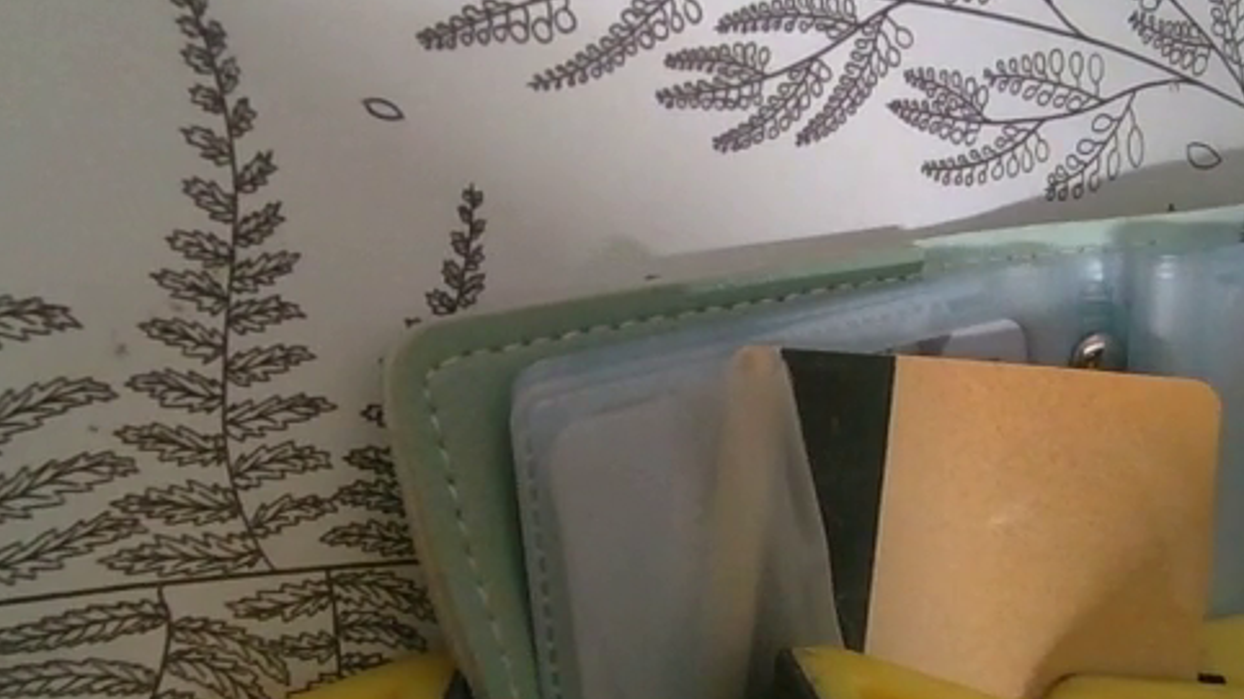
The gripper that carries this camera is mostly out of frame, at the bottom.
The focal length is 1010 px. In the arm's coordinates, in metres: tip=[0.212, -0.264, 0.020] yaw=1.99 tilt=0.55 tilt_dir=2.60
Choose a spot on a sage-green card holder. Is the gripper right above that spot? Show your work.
Sage-green card holder: pixel (458, 478)
Spot straight below the gripper: (637, 694)
Error right in the picture ≈ -0.016 m
Error up in the picture ≈ 0.023 m
Picture right, in the arm's axes = (cos(yaw), sin(yaw)) = (cos(1.99), sin(1.99)) = (-0.407, 0.913)
Picture up, in the arm's axes = (-sin(yaw), cos(yaw)) = (-0.913, -0.407)
Move = error right × picture right + error up × picture up = -0.016 × (-0.407, 0.913) + 0.023 × (-0.913, -0.407) = (-0.014, -0.024) m
New position = tip + move = (0.212, -0.264) + (-0.014, -0.024) = (0.198, -0.288) m
Distance to move = √((-0.014)² + (-0.024)²) = 0.028 m
Lined up (within 0.02 m)? 0.028 ≥ 0.02, so no
